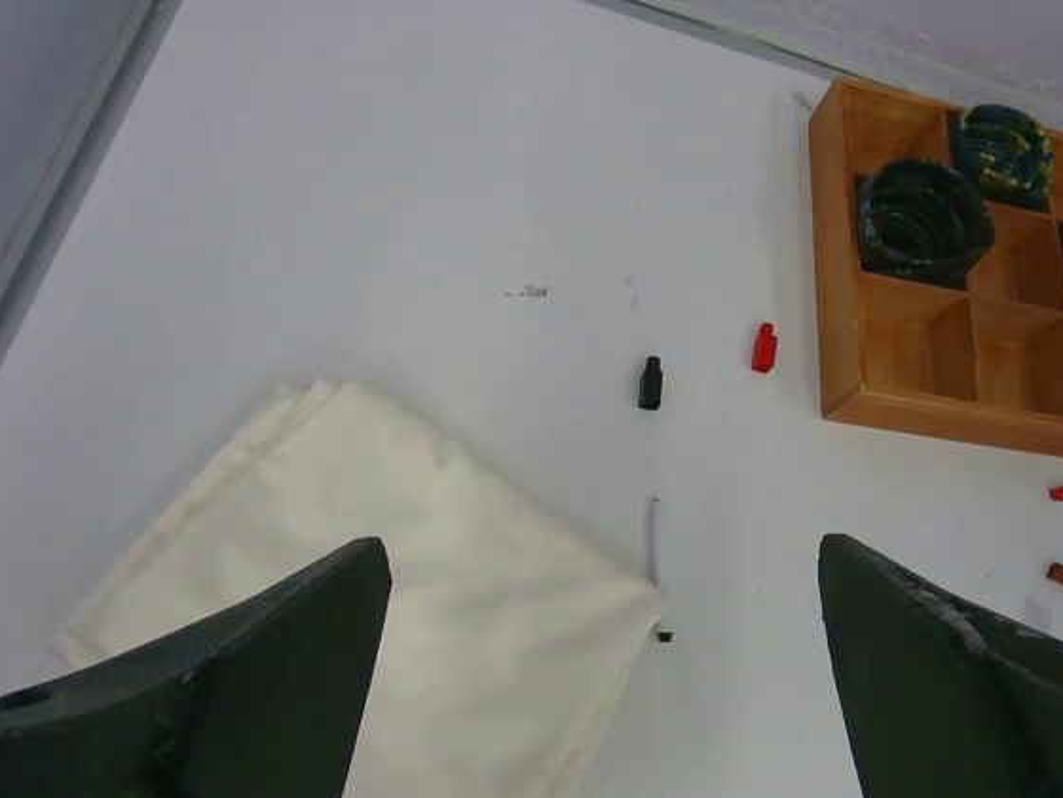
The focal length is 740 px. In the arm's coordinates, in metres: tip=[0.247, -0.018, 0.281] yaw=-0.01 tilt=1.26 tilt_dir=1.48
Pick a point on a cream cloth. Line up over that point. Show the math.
Cream cloth: at (517, 627)
Spot straight below the gripper: (494, 668)
Error right in the image ≈ 0.011 m
Error up in the image ≈ 0.021 m
Image right, in the arm's axes = (cos(yaw), sin(yaw)) = (cos(-0.01), sin(-0.01)) = (1.000, -0.010)
Image up, in the arm's axes = (-sin(yaw), cos(yaw)) = (0.010, 1.000)
Move = error right × image right + error up × image up = 0.011 × (1.000, -0.010) + 0.021 × (0.010, 1.000) = (0.011, 0.021) m
Target = tip + move = (0.247, -0.018) + (0.011, 0.021) = (0.258, 0.003) m
Length of the move = √(0.011² + 0.021²) = 0.024 m
Lined up before the move (within 0.02 m)? 0.024 ≥ 0.02, so no
